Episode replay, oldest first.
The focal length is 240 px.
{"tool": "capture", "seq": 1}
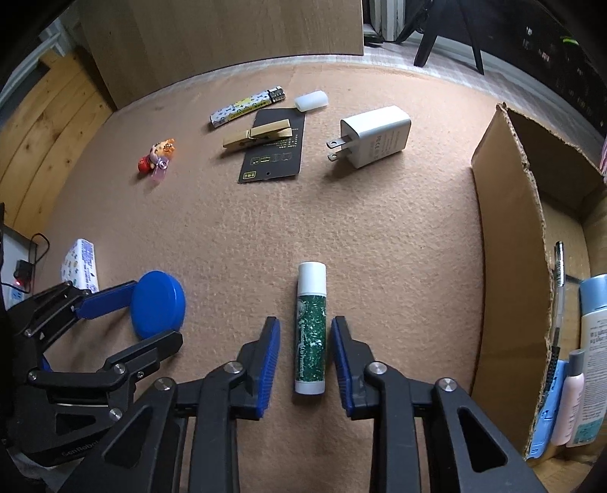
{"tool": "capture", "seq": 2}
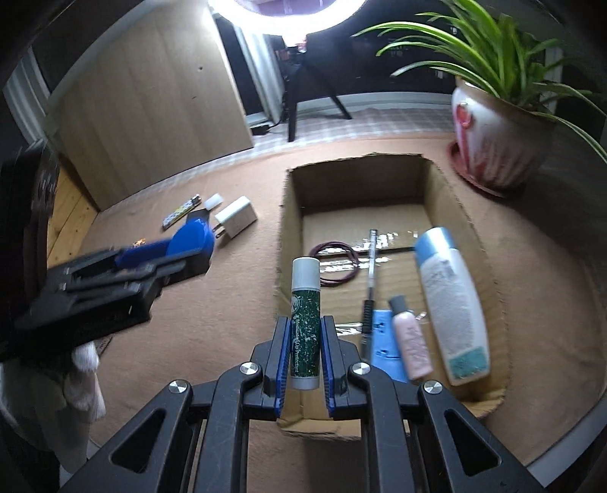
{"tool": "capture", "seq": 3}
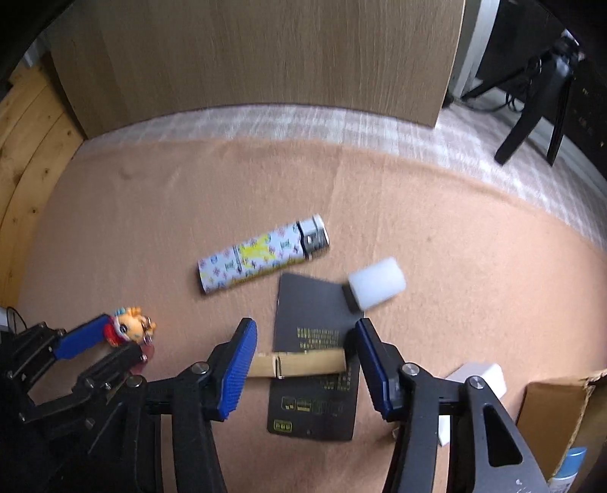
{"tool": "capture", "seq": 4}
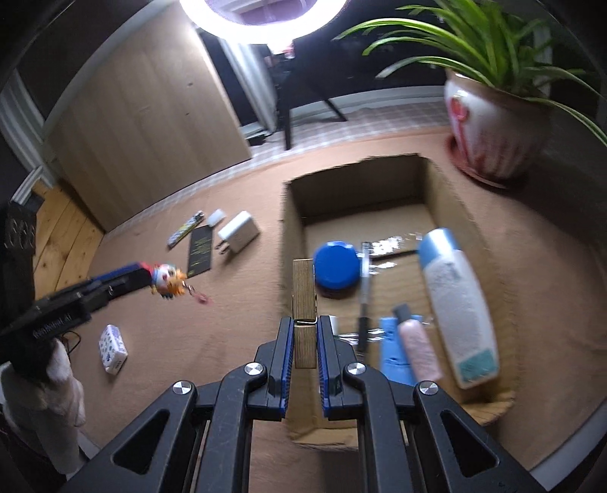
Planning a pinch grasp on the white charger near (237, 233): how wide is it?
3.9 cm
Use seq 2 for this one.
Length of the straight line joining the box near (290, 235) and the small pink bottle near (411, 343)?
14.8 cm
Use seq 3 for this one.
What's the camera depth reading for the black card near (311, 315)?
13.2 cm
